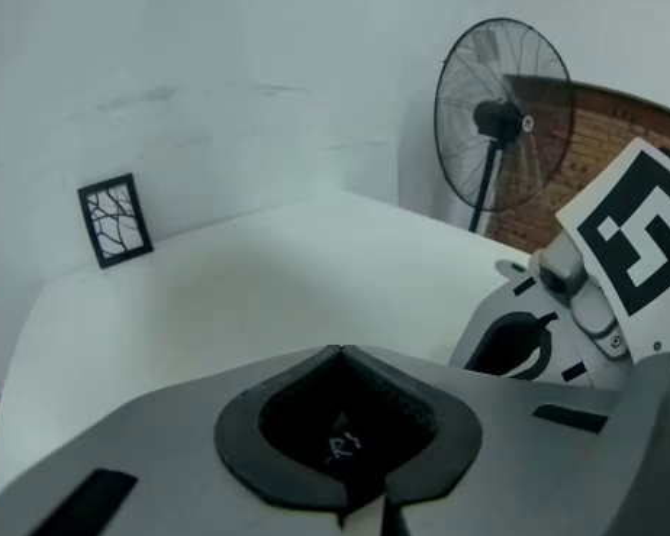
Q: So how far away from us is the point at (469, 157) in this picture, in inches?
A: ~30.0 in.
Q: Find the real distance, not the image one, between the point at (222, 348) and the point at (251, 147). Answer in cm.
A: ~41.8 cm.
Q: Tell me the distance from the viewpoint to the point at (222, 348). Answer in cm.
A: ~20.9 cm.
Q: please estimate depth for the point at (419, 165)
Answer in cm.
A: ~86.7 cm.
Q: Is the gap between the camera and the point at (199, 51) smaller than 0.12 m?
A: Nope.
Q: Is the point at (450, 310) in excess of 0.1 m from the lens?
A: Yep.
